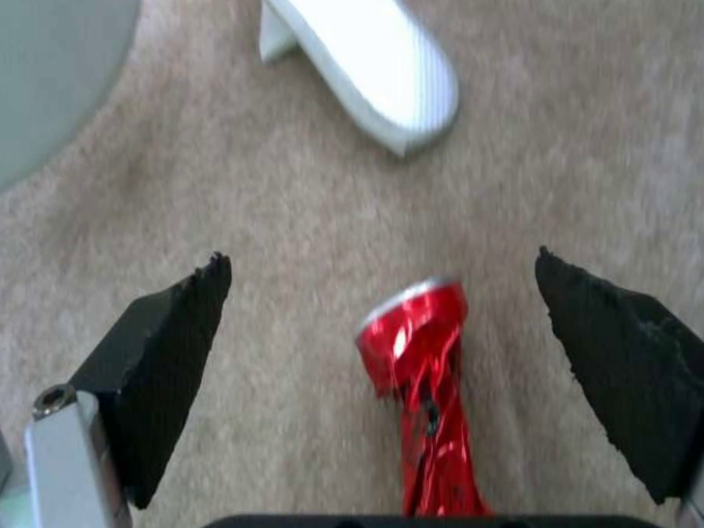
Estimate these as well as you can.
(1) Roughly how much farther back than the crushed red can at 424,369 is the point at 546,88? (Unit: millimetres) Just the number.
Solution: 108
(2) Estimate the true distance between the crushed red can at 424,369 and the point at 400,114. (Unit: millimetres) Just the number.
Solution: 127
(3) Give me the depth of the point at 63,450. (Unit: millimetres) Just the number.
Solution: 61
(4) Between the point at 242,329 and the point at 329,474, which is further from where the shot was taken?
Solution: point at 242,329
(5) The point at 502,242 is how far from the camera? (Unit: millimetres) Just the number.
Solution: 211
